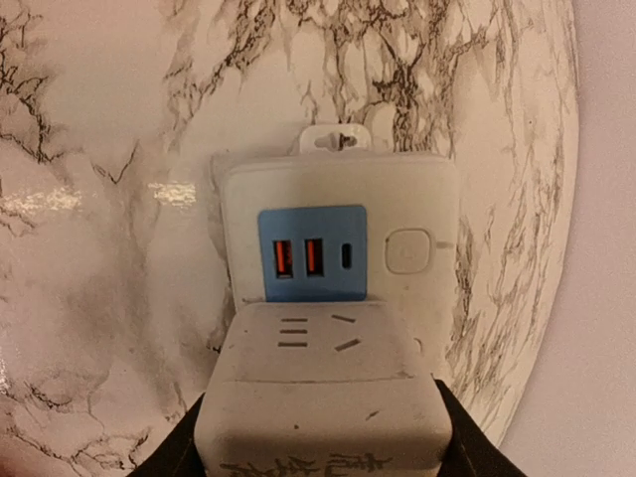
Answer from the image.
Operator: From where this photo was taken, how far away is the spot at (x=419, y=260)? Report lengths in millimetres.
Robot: 109 millimetres.
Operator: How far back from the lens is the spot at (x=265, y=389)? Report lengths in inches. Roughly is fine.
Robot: 3 inches.
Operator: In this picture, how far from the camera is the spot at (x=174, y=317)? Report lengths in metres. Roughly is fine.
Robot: 0.13 metres.
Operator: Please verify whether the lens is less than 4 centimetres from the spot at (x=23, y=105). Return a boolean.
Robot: False
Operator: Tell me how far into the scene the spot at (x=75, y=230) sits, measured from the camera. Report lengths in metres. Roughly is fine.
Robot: 0.10 metres.
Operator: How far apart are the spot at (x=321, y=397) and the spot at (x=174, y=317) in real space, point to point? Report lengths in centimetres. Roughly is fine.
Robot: 8 centimetres.
